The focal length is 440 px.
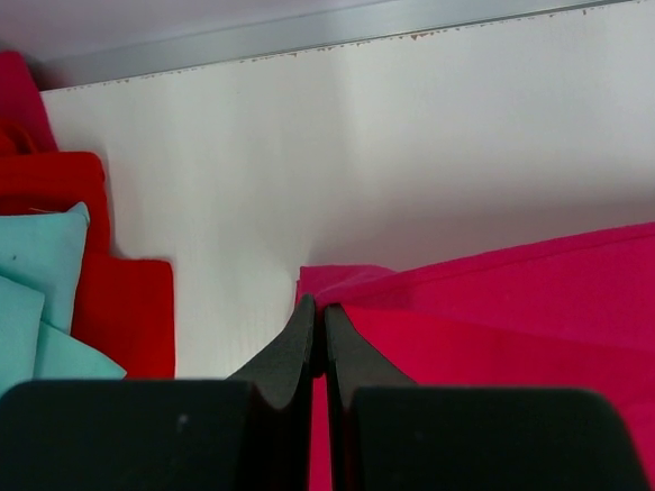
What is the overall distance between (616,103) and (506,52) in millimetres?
69

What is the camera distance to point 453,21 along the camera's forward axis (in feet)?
0.875

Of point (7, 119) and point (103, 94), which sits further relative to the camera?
point (103, 94)

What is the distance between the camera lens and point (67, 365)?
8.79 inches

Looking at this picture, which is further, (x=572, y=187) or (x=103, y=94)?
(x=103, y=94)

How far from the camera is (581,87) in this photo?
25.2 cm

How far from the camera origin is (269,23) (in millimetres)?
281

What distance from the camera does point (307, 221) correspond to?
269mm

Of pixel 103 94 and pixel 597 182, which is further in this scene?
pixel 103 94

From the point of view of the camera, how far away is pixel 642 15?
249 millimetres

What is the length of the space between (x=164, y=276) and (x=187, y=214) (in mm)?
42

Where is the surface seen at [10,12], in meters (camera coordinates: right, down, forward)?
(-0.177, -0.130, 0.246)

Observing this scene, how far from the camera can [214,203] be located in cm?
27.5

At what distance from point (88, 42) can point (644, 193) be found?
0.354 metres

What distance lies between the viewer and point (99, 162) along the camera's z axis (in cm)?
27.0

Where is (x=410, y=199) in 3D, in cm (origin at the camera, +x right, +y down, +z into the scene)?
(4.9, -2.7, 26.3)

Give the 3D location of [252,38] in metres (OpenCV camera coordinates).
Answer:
(-0.048, -0.132, 0.282)

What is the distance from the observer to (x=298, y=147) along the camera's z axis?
26.9 cm

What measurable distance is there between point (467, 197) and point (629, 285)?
0.095 meters

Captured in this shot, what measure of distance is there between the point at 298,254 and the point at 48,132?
0.181 metres

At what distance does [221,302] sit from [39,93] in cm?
18.0
